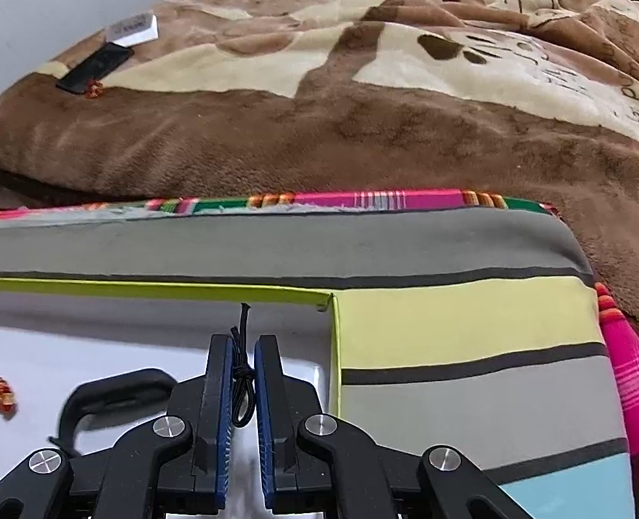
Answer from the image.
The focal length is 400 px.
Prompt: Tell me how far into the scene the spot at pixel x=168, y=192 sits, measured from the camera. [mm]
Response: approximately 400 millimeters

Prompt: Quick one: depth of the spot at pixel x=142, y=415, in mm?
Response: approximately 157 millimeters

Prompt: Which one is more in the foreground, the spot at pixel x=224, y=203 or the spot at pixel x=309, y=408?
Response: the spot at pixel x=309, y=408

Prompt: So how far away from us is the spot at pixel x=278, y=171 in this picture, in mm?
Response: approximately 380 millimeters

Prompt: What is the distance between the camera and the spot at pixel x=78, y=381, in mm?
Response: approximately 168 millimeters

